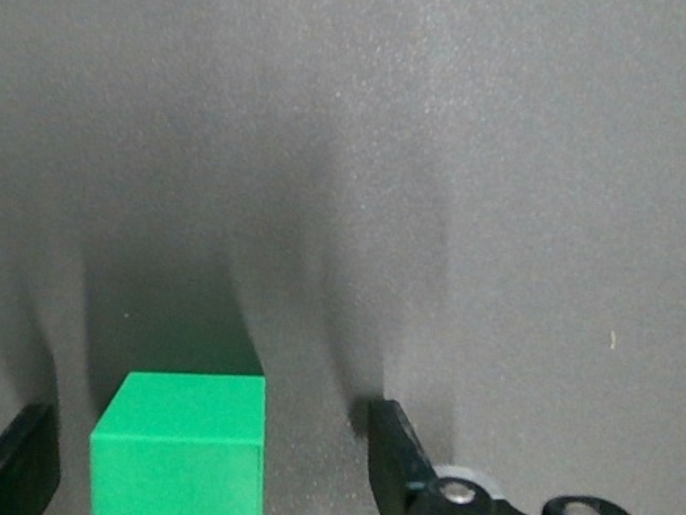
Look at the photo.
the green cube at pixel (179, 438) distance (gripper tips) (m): 0.051
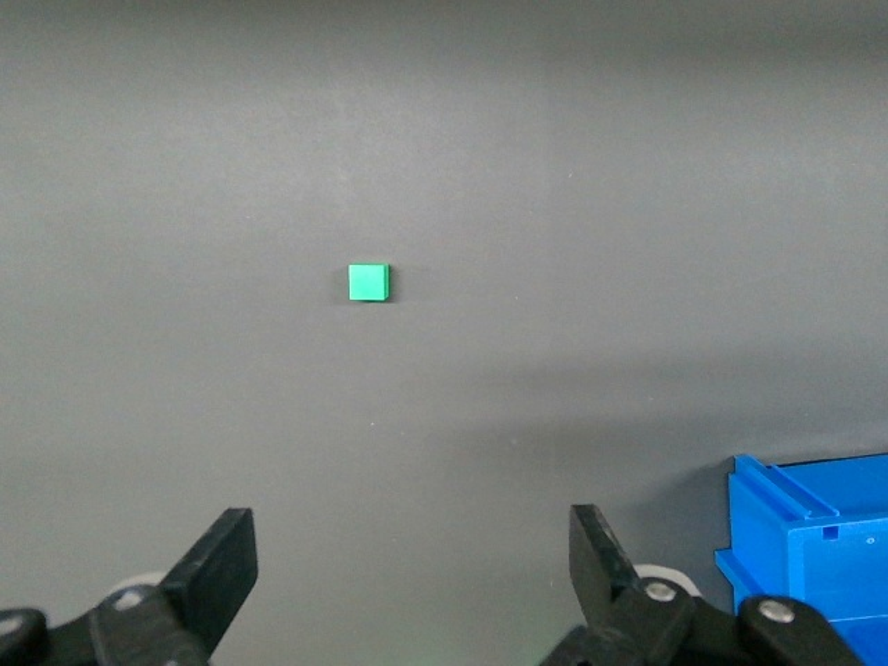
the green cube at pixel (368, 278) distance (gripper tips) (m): 0.421
